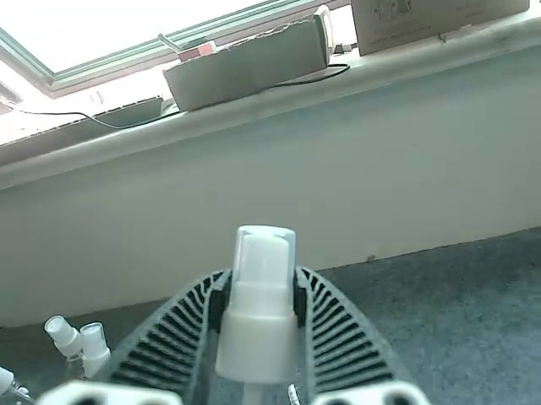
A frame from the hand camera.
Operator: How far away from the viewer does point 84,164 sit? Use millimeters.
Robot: The camera is 469 mm from point 84,164.
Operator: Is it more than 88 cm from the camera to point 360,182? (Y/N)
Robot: N
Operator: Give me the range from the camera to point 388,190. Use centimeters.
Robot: The depth is 47.1 cm.
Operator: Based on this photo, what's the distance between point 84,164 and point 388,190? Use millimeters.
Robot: It comes to 374 mm.
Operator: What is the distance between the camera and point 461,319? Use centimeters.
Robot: Somewhere near 39.4 cm.
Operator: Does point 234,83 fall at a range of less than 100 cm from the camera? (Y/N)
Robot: Y
